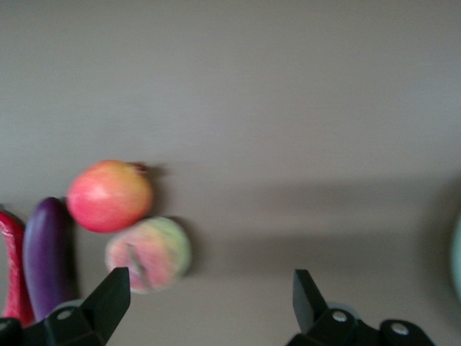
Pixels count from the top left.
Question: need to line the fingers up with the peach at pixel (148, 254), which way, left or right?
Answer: left

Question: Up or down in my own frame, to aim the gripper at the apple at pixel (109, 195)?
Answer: up

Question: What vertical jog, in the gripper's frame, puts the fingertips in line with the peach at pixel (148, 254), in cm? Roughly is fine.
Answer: down by 3 cm

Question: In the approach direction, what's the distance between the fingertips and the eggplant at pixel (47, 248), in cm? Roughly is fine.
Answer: 15 cm

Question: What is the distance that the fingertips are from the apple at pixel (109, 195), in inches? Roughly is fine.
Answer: 6 in

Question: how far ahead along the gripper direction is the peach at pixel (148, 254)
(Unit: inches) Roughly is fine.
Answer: 4 in

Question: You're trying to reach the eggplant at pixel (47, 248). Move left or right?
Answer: left

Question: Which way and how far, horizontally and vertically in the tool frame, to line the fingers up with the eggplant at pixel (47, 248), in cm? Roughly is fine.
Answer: left by 20 cm; down by 4 cm

